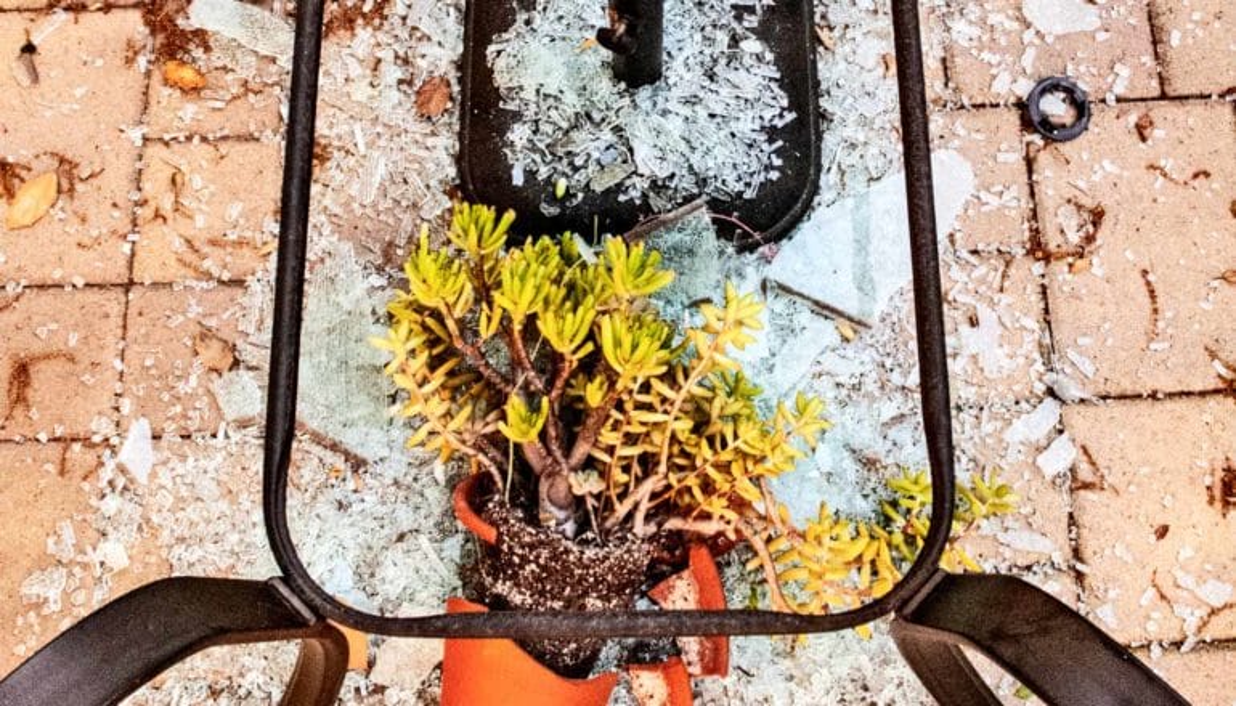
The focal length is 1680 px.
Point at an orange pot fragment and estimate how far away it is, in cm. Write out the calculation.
Position in the image: (697, 599)
Edge pixels: (691, 547), (708, 676)
Span in pixels = √((708 − 691)² + (676 − 547)²) = 130 px
True span ≈ 9.2 cm
Depth = focal length × true span / span in pixels = 1680 × 9.2 / 130 = 118.9 cm
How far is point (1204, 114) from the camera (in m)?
1.348
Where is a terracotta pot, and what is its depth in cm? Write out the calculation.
Position in the image: (528, 666)
Edge pixels: (448, 608), (727, 644)
Span in pixels = √((727 − 448)² + (644 − 608)²) = 281 px
True span ≈ 19.5 cm
Depth = focal length × true span / span in pixels = 1680 × 19.5 / 281 = 116.6 cm
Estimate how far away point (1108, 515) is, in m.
1.289
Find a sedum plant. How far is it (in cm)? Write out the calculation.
Position in the image: (626, 406)
Edge pixels: (405, 291), (963, 565)
Span in pixels = √((963 − 405)² + (565 − 291)²) = 622 px
True span ≈ 41.0 cm
Depth = focal length × true span / span in pixels = 1680 × 41.0 / 622 = 110.7 cm
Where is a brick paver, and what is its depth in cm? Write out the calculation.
Position in the image: (1158, 515)
Edge pixels: (1148, 403), (1170, 641)
Span in pixels = √((1170 − 1148)² + (641 − 403)²) = 239 px
True span ≈ 18.3 cm
Depth = focal length × true span / span in pixels = 1680 × 18.3 / 239 = 128.6 cm
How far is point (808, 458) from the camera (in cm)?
128.6
